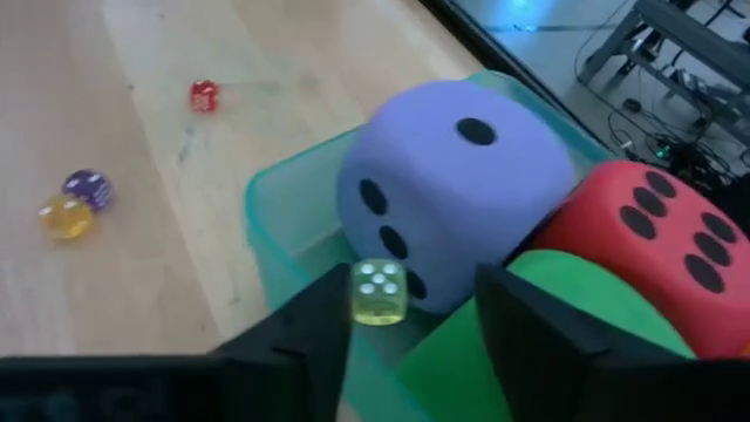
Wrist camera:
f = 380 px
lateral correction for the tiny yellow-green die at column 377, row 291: Left by 1.0 centimetres
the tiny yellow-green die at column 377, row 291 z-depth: 10.1 centimetres
